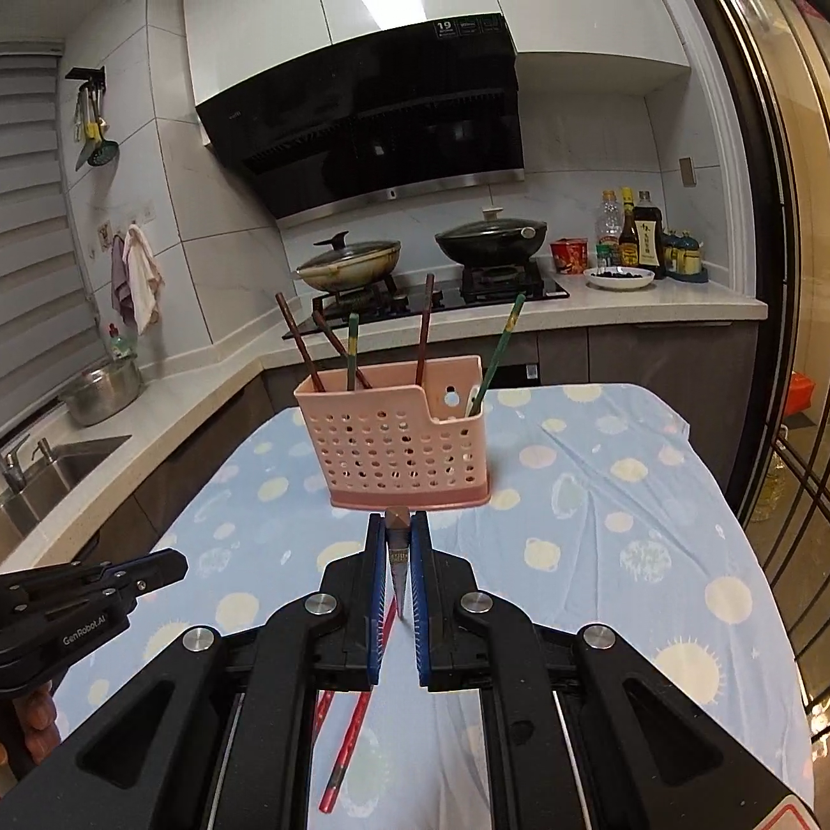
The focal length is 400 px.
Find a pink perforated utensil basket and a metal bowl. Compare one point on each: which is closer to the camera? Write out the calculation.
Pink perforated utensil basket: pixel (388, 447), depth ≈ 39.2 cm
Metal bowl: pixel (94, 396), depth ≈ 80.2 cm
Comparison: 39.2 < 80.2
Answer: pink perforated utensil basket
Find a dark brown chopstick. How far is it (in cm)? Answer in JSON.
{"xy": [423, 335], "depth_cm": 39.6}
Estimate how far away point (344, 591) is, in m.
0.084
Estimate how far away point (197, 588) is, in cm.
36.4
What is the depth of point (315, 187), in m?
1.138
